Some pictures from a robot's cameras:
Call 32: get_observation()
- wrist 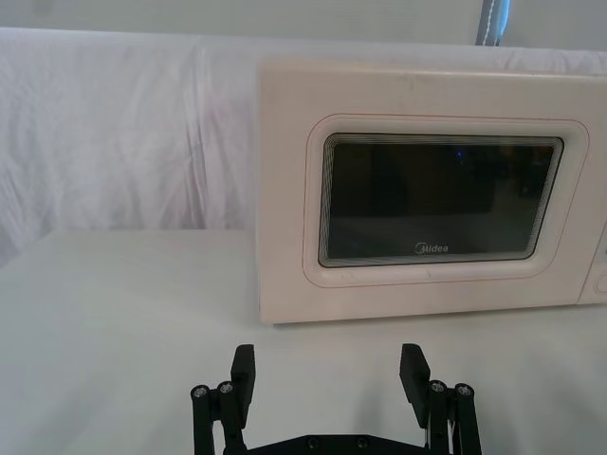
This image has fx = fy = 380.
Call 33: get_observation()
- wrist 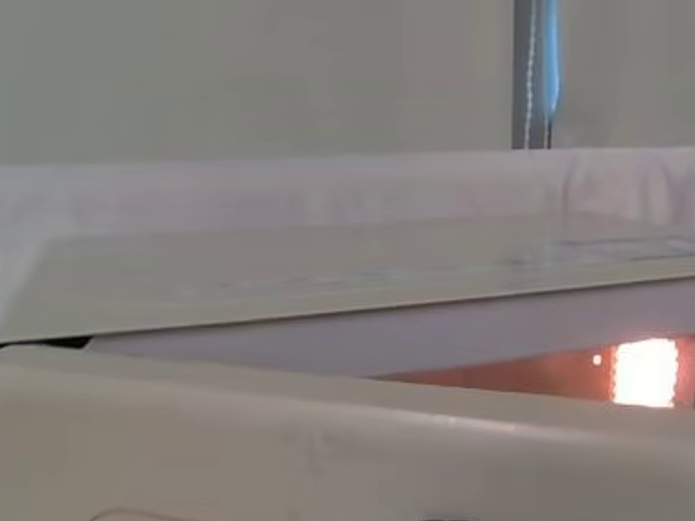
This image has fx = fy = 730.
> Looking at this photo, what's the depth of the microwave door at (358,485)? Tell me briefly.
The distance between the lens and the microwave door at (358,485) is 0.18 metres.
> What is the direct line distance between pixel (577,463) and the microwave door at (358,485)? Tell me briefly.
The distance separating pixel (577,463) and the microwave door at (358,485) is roughly 0.05 metres.
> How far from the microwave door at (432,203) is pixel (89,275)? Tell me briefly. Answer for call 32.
Straight-line distance, pixel (89,275) to the microwave door at (432,203): 0.42 metres.
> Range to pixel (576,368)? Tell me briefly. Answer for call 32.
Measured from the camera, pixel (576,368) is 0.34 metres away.
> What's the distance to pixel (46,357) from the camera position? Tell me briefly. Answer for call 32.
Measured from the camera, pixel (46,357) is 0.34 metres away.
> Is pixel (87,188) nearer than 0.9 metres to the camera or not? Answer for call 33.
yes
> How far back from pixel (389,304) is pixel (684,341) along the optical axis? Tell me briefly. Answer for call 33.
Compared with pixel (389,304), pixel (684,341) is farther from the lens by 0.05 metres.
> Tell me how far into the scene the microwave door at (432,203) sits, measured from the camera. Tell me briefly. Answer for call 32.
From where the picture was taken, the microwave door at (432,203) is about 0.35 metres away.
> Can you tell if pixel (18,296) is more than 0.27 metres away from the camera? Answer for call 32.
yes
